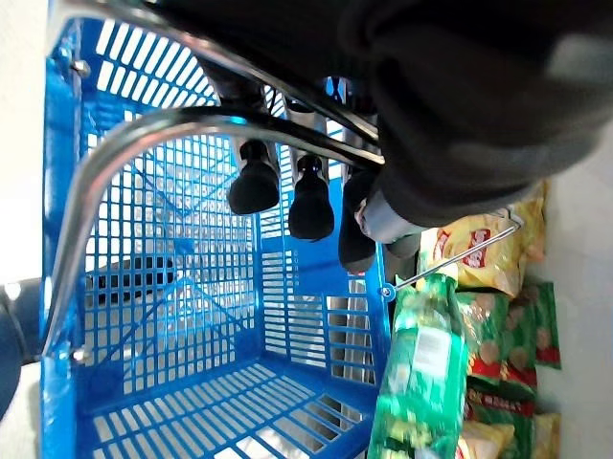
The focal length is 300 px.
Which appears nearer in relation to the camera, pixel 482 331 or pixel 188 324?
pixel 188 324

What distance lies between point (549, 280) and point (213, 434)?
617 mm

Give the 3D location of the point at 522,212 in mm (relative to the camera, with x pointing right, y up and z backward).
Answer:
(391, 64, -563)

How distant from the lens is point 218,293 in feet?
1.399

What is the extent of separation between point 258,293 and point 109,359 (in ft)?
0.660

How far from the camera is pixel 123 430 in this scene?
28.6 centimetres

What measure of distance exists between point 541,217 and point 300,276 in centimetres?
49.9

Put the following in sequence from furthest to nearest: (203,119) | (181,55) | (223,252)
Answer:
(223,252), (181,55), (203,119)

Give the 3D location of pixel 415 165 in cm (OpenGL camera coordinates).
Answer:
(2.3, 1.9, -6.9)

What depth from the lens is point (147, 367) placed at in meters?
0.353

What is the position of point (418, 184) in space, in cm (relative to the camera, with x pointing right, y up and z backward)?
(2.6, 1.5, -7.3)

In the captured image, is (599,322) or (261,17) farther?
(599,322)

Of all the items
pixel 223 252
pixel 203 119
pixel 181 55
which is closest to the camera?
pixel 203 119

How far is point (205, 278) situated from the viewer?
1.362 ft

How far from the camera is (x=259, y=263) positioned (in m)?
0.472

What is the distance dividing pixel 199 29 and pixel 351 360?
363 mm

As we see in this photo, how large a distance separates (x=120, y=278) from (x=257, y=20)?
0.359m

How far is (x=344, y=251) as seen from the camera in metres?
0.138

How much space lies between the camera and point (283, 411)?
0.340 meters

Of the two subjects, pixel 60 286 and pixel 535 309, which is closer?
pixel 60 286

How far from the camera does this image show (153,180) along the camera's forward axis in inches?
14.77

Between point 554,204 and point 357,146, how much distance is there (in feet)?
2.119

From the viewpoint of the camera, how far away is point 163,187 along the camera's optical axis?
0.382 m
